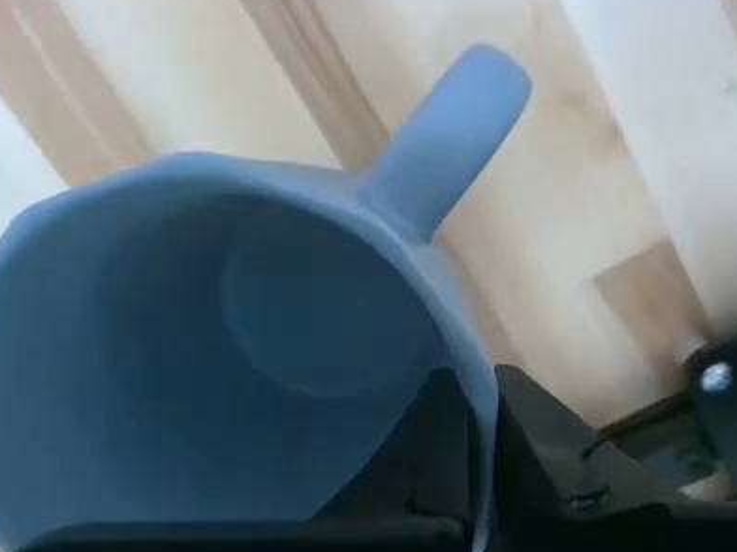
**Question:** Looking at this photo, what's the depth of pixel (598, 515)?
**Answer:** I'd say 57 mm.

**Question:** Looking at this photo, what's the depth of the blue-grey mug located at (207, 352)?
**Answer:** I'd say 160 mm.

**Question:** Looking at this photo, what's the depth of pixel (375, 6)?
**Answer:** I'd say 196 mm.

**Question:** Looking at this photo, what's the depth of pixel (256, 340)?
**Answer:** I'd say 171 mm.

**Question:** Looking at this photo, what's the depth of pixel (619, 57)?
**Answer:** I'd say 192 mm.

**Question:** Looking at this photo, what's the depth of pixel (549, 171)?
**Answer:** I'd say 205 mm.

